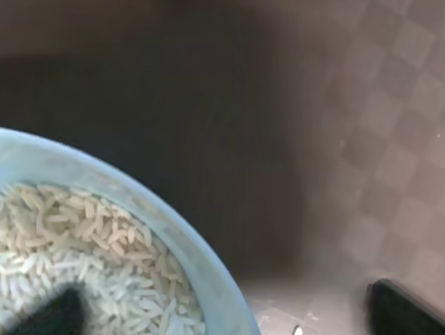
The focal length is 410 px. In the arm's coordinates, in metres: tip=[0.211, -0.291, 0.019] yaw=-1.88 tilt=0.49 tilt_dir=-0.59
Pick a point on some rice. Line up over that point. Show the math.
Rice: at (58, 260)
Going straight down, the gripper lands at: (212, 287)
Offset right in the image ≈ -0.040 m
Offset up in the image ≈ 0.006 m
Image right, in the arm's axes = (cos(yaw), sin(yaw)) = (cos(-1.88), sin(-1.88)) = (-0.304, -0.953)
Image up, in the arm's axes = (-sin(yaw), cos(yaw)) = (0.953, -0.304)
Move = offset right × image right + offset up × image up = -0.040 × (-0.304, -0.953) + 0.006 × (0.953, -0.304) = (0.018, 0.036) m
Target = tip + move = (0.211, -0.291) + (0.018, 0.036) = (0.229, -0.255) m
Distance to move = √(0.018² + 0.036²) = 0.040 m
Lined up to begin with (within 0.02 m)? 0.040 ≥ 0.02, so no
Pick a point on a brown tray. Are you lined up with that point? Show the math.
Brown tray: at (383, 120)
Going straight down, the gripper lands at: (212, 287)
Offset right in the image ≈ 0.055 m
Offset up in the image ≈ 0.046 m
Image right, in the arm's axes = (cos(yaw), sin(yaw)) = (cos(-1.88), sin(-1.88)) = (-0.304, -0.953)
Image up, in the arm's axes = (-sin(yaw), cos(yaw)) = (0.953, -0.304)
Move = offset right × image right + offset up × image up = 0.055 × (-0.304, -0.953) + 0.046 × (0.953, -0.304) = (0.027, -0.066) m
Target = tip + move = (0.211, -0.291) + (0.027, -0.066) = (0.238, -0.357) m
Distance to move = √(0.027² + (-0.066)²) = 0.071 m
Lined up (within 0.02 m)? 0.071 ≥ 0.02, so no
